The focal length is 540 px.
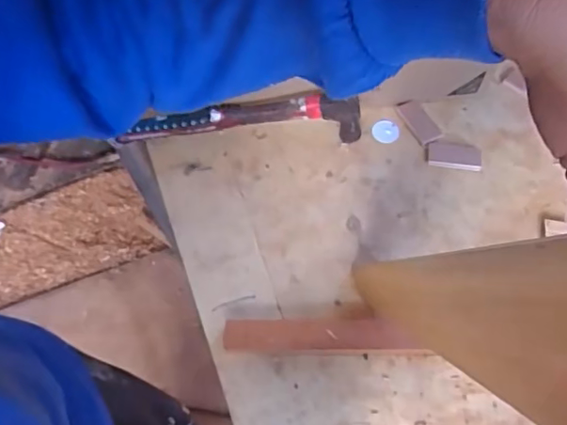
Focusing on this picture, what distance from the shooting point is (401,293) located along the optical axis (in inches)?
18.78

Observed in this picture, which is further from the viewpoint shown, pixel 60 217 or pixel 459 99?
pixel 60 217

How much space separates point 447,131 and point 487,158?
0.06m

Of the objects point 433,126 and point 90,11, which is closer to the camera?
point 90,11

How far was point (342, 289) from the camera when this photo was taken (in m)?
0.61

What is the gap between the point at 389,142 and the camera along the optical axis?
0.71 metres

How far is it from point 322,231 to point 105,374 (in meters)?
0.30

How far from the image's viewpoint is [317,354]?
572mm

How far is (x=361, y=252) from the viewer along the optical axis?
24.58 inches

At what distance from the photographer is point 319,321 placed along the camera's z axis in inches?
22.73

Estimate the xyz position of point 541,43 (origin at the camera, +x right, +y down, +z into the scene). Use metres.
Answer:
(0.072, -0.047, 0.150)

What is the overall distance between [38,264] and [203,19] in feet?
4.85

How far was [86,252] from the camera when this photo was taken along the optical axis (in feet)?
5.06

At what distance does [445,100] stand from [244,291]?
1.257ft

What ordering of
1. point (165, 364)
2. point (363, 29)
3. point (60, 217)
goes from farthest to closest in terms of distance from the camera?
point (60, 217), point (165, 364), point (363, 29)

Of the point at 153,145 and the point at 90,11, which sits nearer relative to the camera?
the point at 90,11

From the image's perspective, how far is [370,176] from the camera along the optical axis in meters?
0.68

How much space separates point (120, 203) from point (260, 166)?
1016 mm

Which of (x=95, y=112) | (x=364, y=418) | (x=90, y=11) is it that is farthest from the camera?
(x=364, y=418)

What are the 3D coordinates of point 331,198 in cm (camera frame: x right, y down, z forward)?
(5.9, -1.7, 66.7)

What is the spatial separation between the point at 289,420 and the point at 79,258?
115.5 centimetres

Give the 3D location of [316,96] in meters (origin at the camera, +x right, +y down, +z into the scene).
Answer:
(0.040, -0.141, 0.653)

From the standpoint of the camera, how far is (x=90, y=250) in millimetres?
1545
